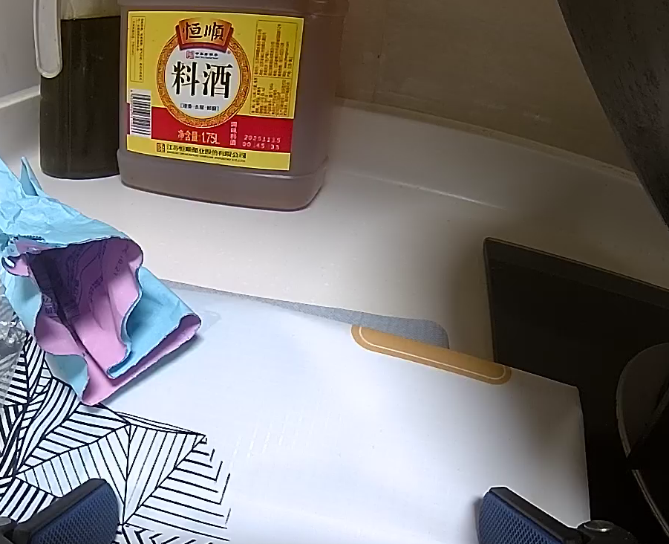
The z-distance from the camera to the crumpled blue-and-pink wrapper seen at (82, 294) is 13.5 cm.
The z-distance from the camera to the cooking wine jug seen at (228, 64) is 29.7 cm.
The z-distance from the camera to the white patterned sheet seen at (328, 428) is 14.0 cm.
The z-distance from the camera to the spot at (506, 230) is 37.3 cm.
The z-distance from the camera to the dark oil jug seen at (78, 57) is 32.5 cm.
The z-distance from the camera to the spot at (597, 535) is 7.9 cm.
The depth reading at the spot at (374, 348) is 16.5 cm.
